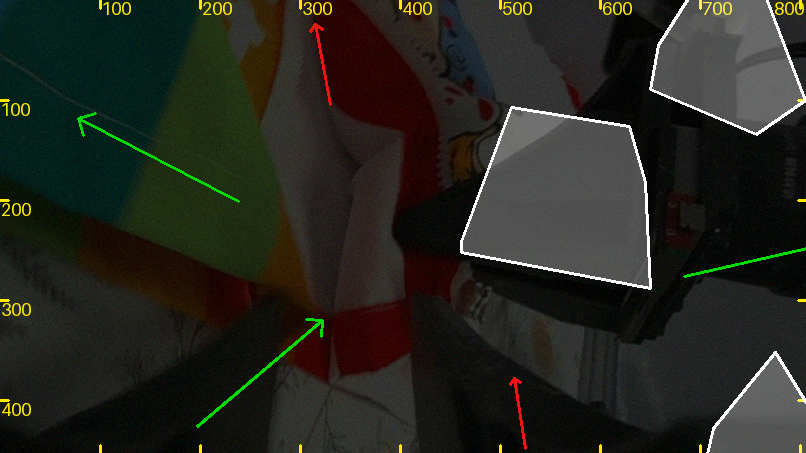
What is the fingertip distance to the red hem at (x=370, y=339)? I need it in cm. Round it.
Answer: Approximately 6cm
